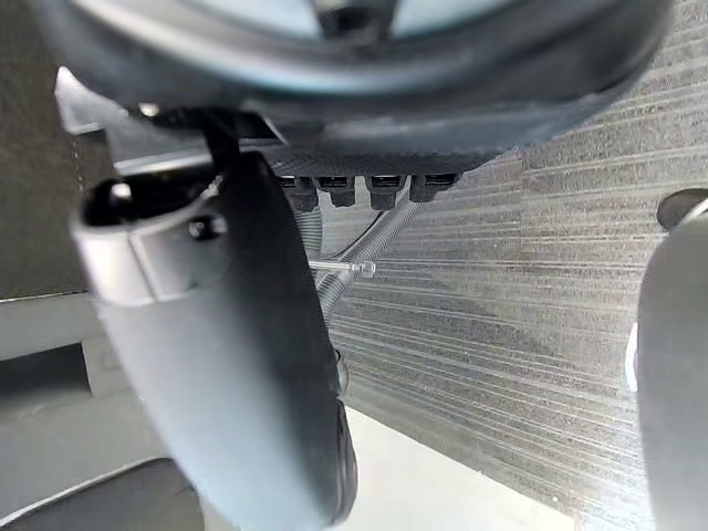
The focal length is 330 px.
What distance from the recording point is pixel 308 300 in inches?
2.65

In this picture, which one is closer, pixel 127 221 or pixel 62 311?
pixel 127 221

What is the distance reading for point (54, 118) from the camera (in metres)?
0.161

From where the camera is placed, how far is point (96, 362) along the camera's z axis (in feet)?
0.591

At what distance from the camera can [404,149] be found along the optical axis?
0.067 metres

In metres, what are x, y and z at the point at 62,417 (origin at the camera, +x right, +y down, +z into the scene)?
(-0.152, 0.076, 0.172)

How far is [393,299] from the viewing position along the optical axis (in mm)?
862

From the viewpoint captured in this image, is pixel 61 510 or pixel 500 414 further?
pixel 500 414

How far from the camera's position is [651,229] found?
1.622ft

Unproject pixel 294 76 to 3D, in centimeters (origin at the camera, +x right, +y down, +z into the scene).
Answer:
(-0.8, -2.6, 4.5)

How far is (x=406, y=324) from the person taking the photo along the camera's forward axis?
2.767 ft

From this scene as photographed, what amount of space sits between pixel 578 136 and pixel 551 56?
62.2 cm

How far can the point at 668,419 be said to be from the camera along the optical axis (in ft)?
0.488

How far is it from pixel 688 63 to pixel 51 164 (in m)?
0.695

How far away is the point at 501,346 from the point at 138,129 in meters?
0.730

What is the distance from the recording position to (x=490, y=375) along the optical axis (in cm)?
70.7

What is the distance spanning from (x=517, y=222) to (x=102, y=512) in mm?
661

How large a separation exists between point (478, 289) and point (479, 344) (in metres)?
0.120

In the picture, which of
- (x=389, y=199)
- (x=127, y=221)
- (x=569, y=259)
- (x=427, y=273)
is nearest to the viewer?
(x=127, y=221)

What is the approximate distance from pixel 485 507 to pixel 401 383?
1.026 feet

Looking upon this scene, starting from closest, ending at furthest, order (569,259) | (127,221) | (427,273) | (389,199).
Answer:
(127,221)
(389,199)
(569,259)
(427,273)

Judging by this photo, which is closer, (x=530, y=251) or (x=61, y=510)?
(x=61, y=510)

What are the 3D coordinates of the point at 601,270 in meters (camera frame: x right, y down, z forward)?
(0.396, 0.000, 0.546)
